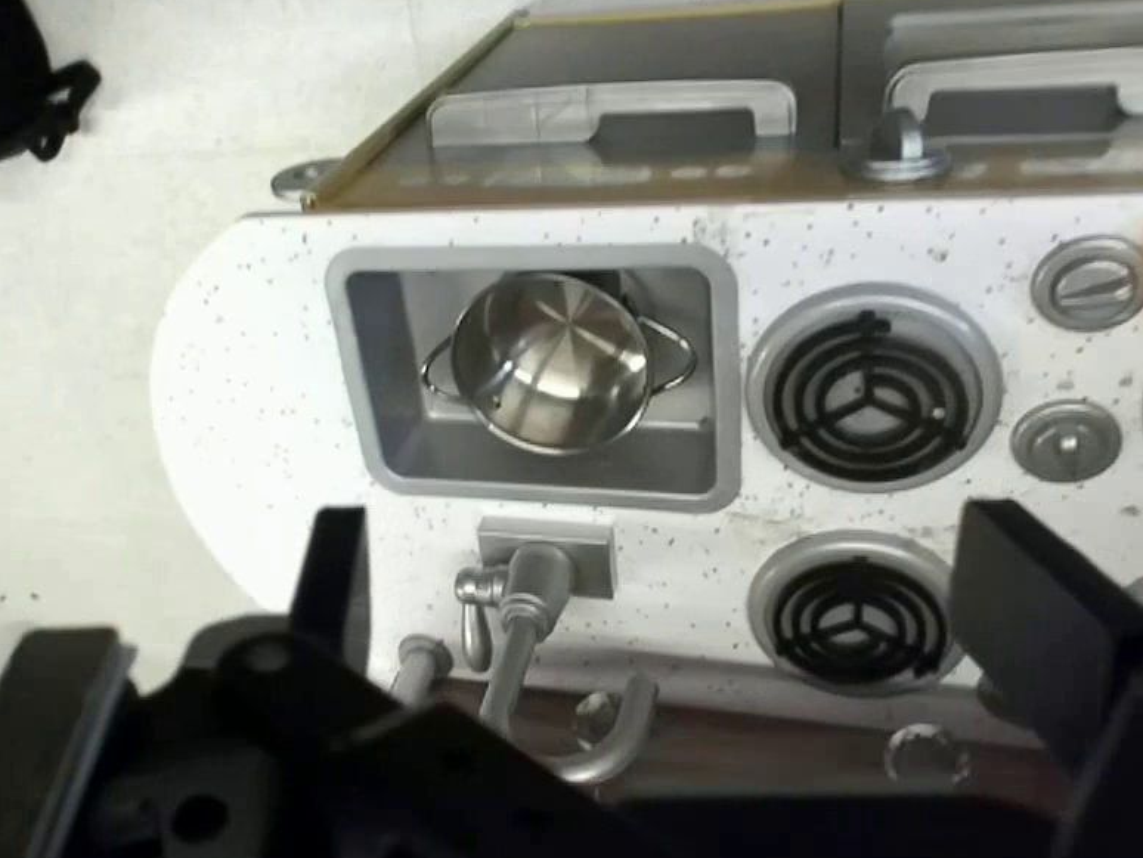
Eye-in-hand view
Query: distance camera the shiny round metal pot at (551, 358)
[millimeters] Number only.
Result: 711
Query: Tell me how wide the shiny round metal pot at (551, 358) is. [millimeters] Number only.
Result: 133
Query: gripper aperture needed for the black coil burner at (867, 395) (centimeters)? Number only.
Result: 10.8
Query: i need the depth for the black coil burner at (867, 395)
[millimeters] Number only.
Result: 611
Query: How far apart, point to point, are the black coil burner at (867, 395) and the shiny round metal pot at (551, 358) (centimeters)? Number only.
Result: 20.1
